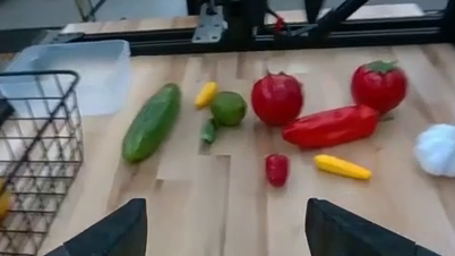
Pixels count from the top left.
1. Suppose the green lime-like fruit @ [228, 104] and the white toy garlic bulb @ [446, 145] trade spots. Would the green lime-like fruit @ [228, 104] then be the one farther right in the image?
Yes.
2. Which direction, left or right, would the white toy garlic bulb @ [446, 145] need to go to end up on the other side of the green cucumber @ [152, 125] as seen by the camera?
Left.
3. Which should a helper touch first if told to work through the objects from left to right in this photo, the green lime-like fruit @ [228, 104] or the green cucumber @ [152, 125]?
The green cucumber.
